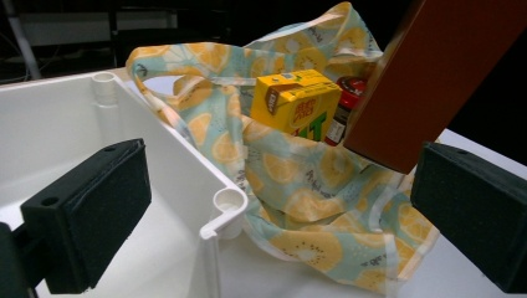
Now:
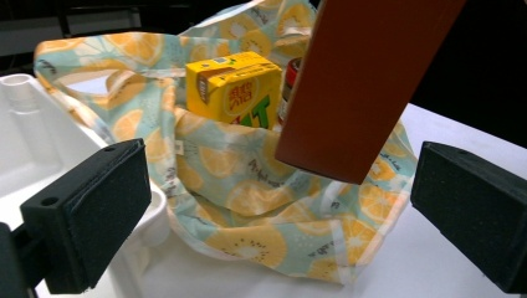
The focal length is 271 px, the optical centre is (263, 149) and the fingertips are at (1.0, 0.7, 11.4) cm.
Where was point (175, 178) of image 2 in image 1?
[245, 180]
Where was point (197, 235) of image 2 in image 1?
[263, 234]
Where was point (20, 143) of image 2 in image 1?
[95, 132]
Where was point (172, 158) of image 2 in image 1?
[242, 161]
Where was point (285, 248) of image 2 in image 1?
[340, 255]
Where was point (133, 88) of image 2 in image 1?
[202, 93]
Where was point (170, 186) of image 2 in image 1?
[241, 187]
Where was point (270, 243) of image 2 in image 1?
[328, 249]
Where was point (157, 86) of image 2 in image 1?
[221, 92]
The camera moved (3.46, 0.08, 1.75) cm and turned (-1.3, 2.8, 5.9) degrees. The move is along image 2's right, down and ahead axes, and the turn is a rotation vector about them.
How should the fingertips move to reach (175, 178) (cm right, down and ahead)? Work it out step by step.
Same point in image 1: (245, 180)
Lens distortion: small
Without the rotation = (245, 180) rotated by (1.3, -2.8, -5.9) degrees = (235, 176)
Disparity in x = 235 - 175 = 60 px
Pixels from centre = 235 - 263 = -28 px
Depth = (focal length × move right - pixels from centre × move ahead) / disparity = (271 × 3.46 - (-28) × 1.75) / 60 = (937.66 - (-49)) / 60 = 986.66 / 60 = 16.4 cm
Right of the camera = (x - centre x) × depth / focal length = (175 - 263) × 16.4 / 271 = -5.3 cm
Down from the camera = (y - centre y) × depth / focal length = (178 - 149) × 16.4 / 271 = 1.8 cm
From the fingertips = (right, down, depth) - fingertips = (-5.3, 1.8, 16.4) - (1.0, 0.7, 11.4) = (-6.3, 1.1, 5.0) cm
Between the fingers? no
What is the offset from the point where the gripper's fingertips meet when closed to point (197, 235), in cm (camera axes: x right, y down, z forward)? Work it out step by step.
Same point in image 1: (263, 234)
Lens distortion: small
Without the rotation = (263, 234) rotated by (1.3, -2.8, -5.9) degrees = (258, 228)
Disparity in x = 258 - 197 = 61 px
Pixels from centre = 258 - 263 = -5 px
Depth = (focal length × move right - pixels from centre × move ahead) / disparity = (271 × 3.46 - (-5) × 1.75) / 61 = (937.66 - (-8.75)) / 61 = 946.41 / 61 = 15.5 cm
Right of the camera = (x - centre x) × depth / focal length = (197 - 263) × 15.5 / 271 = -3.8 cm
Down from the camera = (y - centre y) × depth / focal length = (235 - 149) × 15.5 / 271 = 4.9 cm
From the fingertips = (right, down, depth) - fingertips = (-3.8, 4.9, 15.5) - (1.0, 0.7, 11.4) = (-4.8, 4.2, 4.1) cm
Between the fingers? no
